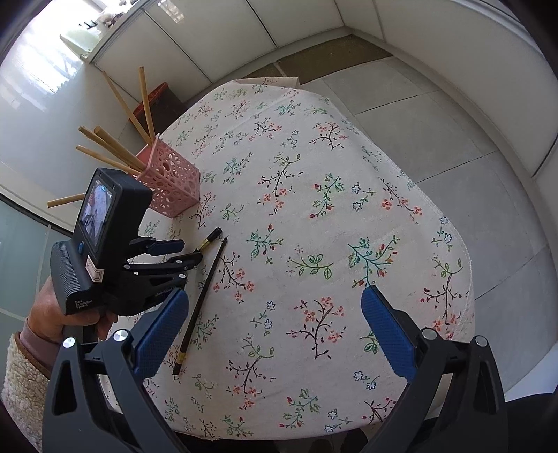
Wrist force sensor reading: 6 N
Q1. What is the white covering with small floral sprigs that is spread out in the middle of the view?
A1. It is a floral tablecloth.

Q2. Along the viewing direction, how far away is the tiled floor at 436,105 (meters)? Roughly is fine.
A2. 0.44

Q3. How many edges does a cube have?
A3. Twelve edges

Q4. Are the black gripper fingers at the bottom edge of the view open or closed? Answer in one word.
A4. Open

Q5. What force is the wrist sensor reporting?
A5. The wrist sensor is reporting a force of 6 N.

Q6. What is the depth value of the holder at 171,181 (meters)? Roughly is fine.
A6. 0.26

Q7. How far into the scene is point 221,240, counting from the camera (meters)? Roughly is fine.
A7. 0.26

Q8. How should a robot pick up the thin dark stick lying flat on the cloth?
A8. It should grip the stick gently across its narrow width near the middle, without snagging the cloth.

